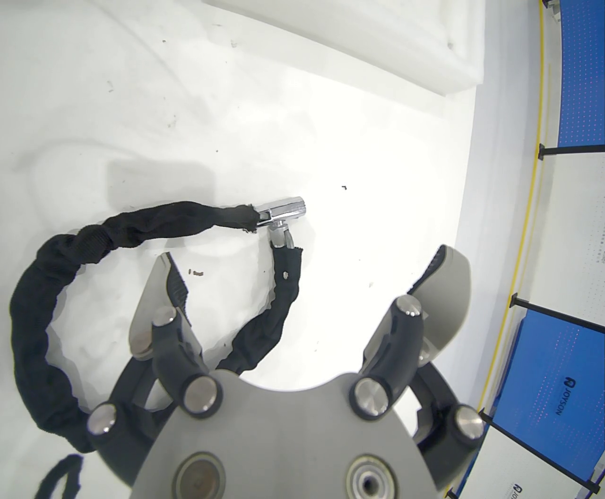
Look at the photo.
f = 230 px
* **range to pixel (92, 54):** 13.2cm
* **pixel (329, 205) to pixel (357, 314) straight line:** 14.8cm
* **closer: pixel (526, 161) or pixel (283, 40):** pixel (283, 40)
